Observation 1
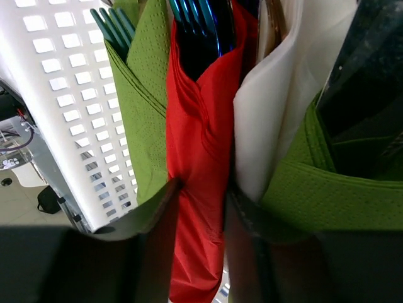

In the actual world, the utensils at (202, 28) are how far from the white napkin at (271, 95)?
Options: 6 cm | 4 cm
4 cm
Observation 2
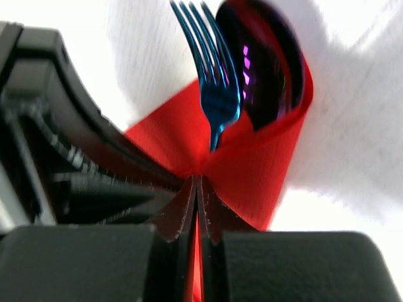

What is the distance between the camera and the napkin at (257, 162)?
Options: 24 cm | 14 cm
14 cm
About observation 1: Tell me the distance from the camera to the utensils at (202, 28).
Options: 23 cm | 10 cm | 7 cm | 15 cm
10 cm
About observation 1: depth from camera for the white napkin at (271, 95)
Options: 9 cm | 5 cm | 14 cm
9 cm
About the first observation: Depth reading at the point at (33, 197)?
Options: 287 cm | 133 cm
287 cm
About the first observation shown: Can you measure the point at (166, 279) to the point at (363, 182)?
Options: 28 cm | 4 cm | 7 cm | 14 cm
7 cm
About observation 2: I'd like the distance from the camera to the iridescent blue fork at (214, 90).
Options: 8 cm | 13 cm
13 cm
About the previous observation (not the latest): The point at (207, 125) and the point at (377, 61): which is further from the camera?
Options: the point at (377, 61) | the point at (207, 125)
the point at (207, 125)
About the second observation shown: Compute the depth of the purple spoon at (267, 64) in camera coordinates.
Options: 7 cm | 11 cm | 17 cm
11 cm
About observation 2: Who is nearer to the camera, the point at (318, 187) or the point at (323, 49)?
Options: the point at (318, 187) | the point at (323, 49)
the point at (323, 49)
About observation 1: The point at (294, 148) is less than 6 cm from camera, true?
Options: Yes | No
No
